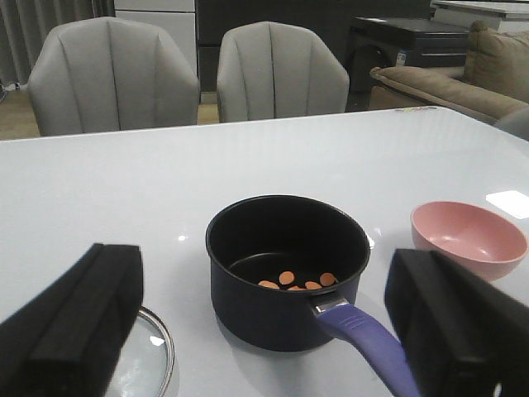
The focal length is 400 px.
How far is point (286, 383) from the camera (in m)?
0.37
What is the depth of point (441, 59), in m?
2.05
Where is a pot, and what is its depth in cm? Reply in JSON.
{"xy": [261, 237], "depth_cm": 51.0}
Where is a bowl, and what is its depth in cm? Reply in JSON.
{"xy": [469, 233], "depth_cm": 55.6}
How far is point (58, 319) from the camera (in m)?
0.08
